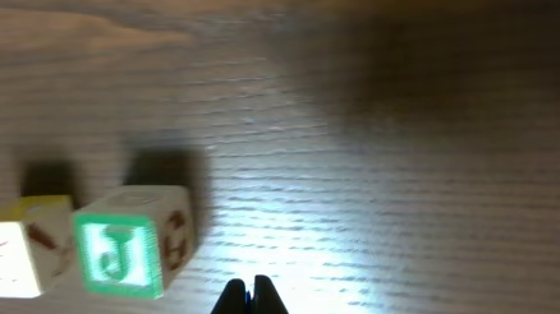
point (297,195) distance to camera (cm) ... 15
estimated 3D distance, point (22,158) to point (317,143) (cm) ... 12
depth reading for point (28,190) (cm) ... 17
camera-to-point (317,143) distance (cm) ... 14
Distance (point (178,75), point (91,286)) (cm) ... 8
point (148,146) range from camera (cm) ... 15
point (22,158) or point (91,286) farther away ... point (22,158)
